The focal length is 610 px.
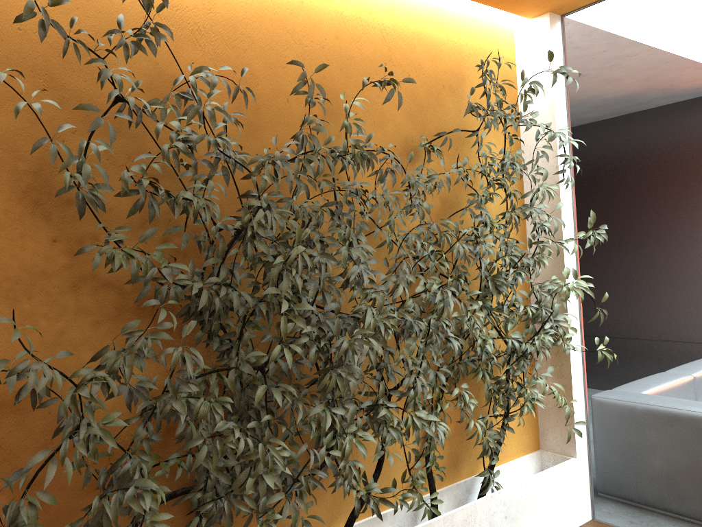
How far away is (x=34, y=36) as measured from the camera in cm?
210

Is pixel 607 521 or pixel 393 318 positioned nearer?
pixel 393 318

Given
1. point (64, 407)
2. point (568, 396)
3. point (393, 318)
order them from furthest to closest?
point (568, 396)
point (393, 318)
point (64, 407)

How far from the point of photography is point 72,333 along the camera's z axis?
2138 mm

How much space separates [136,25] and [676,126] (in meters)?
5.54

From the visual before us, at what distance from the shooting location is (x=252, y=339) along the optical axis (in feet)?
8.43

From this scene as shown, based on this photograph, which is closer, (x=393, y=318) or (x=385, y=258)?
(x=393, y=318)

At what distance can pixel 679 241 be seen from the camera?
6096 mm

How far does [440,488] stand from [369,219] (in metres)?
1.47

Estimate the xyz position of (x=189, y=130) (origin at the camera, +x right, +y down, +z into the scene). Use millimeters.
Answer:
(-577, -474, 2172)

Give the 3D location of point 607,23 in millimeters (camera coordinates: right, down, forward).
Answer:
(1655, -1545, 3920)

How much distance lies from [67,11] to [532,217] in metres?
2.36

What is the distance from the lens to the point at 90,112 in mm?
2204

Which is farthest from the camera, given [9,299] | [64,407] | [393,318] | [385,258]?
[385,258]

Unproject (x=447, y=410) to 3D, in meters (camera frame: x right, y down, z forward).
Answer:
(0.52, 0.78, 3.26)

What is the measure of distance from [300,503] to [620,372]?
547cm

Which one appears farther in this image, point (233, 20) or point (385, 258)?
point (385, 258)

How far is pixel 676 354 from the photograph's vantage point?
243 inches

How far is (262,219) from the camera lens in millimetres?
2239

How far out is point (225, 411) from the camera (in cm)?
248

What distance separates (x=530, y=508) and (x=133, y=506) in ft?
7.46

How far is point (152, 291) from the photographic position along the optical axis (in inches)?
91.2

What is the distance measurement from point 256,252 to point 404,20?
1610mm
